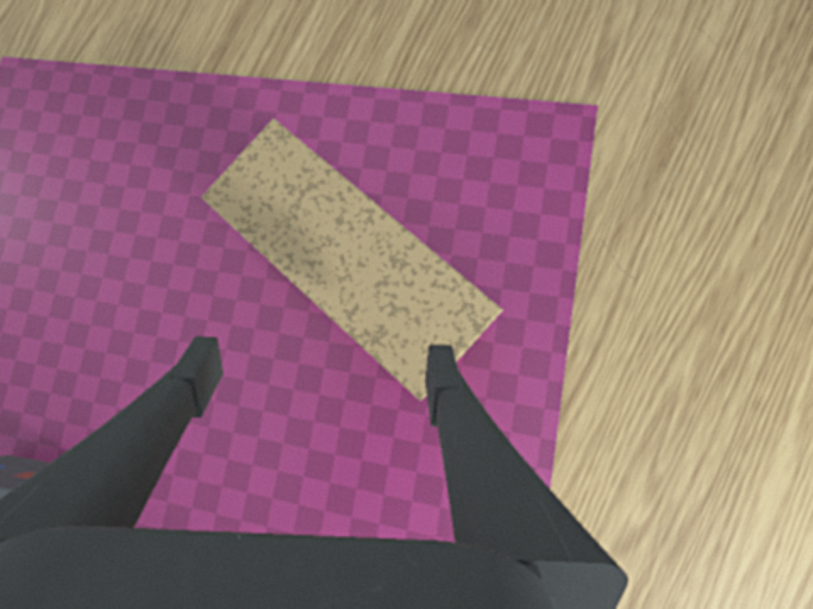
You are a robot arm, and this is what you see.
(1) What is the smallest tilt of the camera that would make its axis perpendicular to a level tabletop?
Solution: About 9 degrees.
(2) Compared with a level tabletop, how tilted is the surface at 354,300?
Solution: About 0 degrees.
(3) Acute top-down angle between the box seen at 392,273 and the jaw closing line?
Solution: About 41 degrees.
